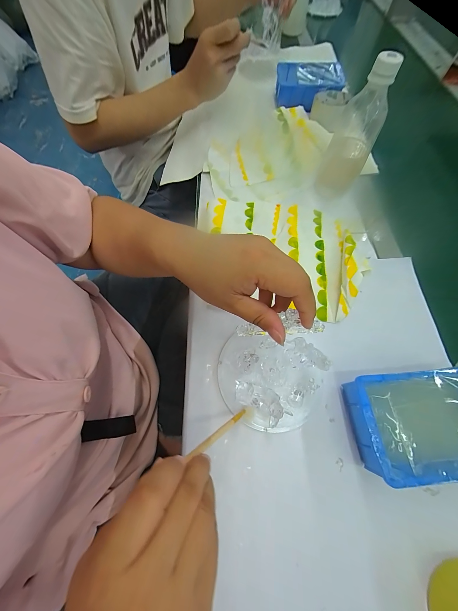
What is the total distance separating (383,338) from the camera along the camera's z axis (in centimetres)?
34.9

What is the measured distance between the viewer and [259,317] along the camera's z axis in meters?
0.179

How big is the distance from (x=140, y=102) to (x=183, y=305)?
0.433 metres

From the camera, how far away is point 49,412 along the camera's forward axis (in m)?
0.182

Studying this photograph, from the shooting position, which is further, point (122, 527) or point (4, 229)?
point (4, 229)

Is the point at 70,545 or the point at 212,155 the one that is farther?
the point at 212,155

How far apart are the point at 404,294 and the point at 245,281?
30.9 centimetres

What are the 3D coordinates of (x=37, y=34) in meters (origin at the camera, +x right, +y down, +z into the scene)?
(-0.306, -0.431, 0.350)

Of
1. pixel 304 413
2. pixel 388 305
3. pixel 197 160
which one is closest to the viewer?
pixel 304 413

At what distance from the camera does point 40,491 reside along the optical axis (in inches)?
6.41

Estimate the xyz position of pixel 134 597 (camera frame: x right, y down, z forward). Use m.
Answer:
(-0.043, 0.132, 0.099)

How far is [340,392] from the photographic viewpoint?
0.904 ft

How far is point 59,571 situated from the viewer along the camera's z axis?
27.5 cm

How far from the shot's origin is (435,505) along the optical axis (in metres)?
0.227

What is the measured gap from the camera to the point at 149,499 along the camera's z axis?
11.1cm

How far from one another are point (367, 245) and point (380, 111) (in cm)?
17.2

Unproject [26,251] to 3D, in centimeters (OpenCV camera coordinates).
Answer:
(-18.3, -4.9, 19.9)

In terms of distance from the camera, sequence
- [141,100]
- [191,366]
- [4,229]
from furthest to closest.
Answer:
[141,100], [191,366], [4,229]

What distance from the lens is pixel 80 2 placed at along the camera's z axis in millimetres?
325

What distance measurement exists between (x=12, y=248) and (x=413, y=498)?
45.5 cm

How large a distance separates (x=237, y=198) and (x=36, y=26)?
1.309 ft

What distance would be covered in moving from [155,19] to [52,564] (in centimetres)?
94.0

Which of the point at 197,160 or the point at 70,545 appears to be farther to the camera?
the point at 197,160
